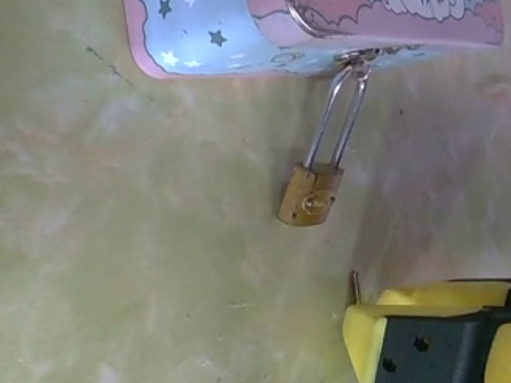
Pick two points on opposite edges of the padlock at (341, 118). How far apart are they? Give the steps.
True size ≈ 7.5 cm
Opposite edges: (297, 225), (366, 60)
Size in the image = √((366 - 297)² + (225 - 60)²) = 179 px
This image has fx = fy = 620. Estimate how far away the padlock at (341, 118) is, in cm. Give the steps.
Depth = focal length × true size / size in the image = 620 × 7.5 / 179 = 26.0 cm
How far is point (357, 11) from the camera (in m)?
0.198
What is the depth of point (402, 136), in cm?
36.2
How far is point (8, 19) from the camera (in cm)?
19.8
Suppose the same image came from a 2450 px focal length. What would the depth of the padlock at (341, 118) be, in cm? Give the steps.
Depth = focal length × true size / size in the image = 2450 × 7.5 / 179 = 102.7 cm
